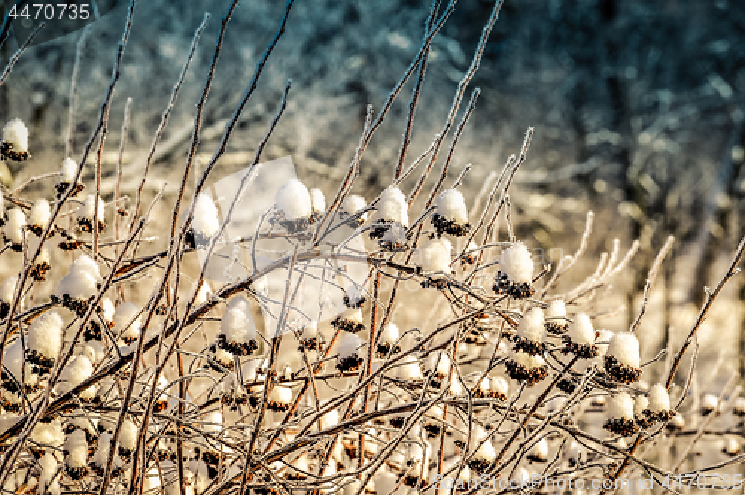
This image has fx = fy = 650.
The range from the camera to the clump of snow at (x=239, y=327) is 725 mm.
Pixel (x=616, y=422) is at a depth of 761 mm.
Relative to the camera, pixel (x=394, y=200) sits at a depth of 746 mm.
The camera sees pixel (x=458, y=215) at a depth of 735 mm.
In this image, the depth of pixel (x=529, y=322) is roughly 726 mm.
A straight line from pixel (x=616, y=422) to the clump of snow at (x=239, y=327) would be 448 mm long.
